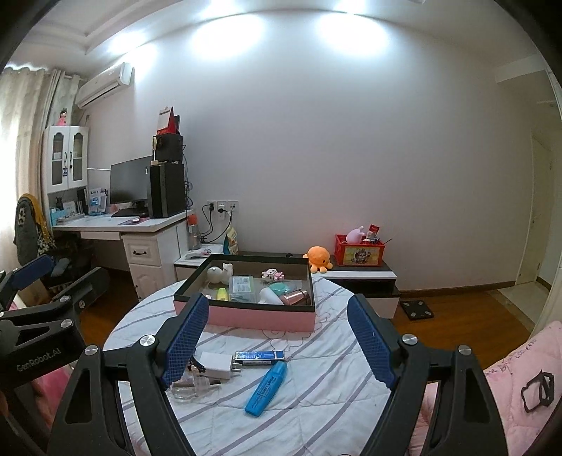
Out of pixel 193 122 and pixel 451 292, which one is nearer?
pixel 193 122

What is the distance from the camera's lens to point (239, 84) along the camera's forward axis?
131.7cm

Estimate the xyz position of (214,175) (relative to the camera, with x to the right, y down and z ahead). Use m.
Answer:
(-0.463, -0.486, 1.532)

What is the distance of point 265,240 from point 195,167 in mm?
788

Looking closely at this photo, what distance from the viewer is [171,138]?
124.4 centimetres

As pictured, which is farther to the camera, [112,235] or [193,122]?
[193,122]

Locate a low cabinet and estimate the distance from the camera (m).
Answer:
[358,276], 1.250 m

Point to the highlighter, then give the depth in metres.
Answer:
(266, 388), 0.247 metres

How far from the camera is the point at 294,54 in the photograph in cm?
120.6

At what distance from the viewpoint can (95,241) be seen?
1.877m

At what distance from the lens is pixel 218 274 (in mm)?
527

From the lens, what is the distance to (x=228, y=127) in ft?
4.669

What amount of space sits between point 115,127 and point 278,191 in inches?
69.28

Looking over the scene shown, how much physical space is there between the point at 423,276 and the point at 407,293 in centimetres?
21.1

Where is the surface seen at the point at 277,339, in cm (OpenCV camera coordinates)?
(0.2, 17.7, 36.0)

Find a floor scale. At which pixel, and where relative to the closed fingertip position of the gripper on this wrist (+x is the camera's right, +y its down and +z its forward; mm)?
(416, 309), offset (1149, 531, 1321)

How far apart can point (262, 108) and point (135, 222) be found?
1191mm

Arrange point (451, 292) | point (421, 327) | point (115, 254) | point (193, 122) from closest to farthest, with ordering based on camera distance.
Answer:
point (421, 327) → point (193, 122) → point (451, 292) → point (115, 254)

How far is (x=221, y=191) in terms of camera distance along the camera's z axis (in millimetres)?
1562

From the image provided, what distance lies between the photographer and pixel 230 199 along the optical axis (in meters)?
1.571
